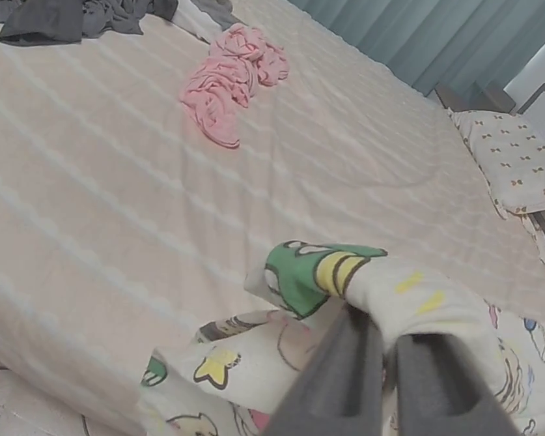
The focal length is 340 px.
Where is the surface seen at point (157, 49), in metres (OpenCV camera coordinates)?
(-0.246, -0.313, 0.630)

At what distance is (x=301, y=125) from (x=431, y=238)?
372 mm

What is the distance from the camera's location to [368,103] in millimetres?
989

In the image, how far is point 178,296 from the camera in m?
0.390

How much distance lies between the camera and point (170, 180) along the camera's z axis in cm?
47.7

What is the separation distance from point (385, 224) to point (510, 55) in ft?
5.306

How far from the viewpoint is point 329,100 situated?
0.860m

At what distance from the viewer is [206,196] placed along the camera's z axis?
491 mm

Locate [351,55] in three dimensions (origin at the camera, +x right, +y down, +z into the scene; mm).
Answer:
(304, -659, 1249)

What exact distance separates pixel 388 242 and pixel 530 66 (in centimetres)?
169.1

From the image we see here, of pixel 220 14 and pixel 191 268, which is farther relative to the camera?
pixel 220 14

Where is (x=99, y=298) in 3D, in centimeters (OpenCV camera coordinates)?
(-17.3, 8.5, 34.8)

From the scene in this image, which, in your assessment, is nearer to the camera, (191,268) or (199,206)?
(191,268)

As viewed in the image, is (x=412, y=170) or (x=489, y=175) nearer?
(x=412, y=170)

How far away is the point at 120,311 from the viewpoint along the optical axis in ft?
1.155

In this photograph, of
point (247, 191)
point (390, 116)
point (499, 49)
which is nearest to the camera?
point (247, 191)

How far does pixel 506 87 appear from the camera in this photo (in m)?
1.546

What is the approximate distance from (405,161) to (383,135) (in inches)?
3.99

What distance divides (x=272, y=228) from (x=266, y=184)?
0.274 feet

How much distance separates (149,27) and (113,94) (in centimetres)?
25.8

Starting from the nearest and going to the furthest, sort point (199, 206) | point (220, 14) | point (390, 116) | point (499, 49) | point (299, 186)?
point (199, 206)
point (299, 186)
point (220, 14)
point (390, 116)
point (499, 49)

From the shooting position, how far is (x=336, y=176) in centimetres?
65.6

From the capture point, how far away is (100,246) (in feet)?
1.243
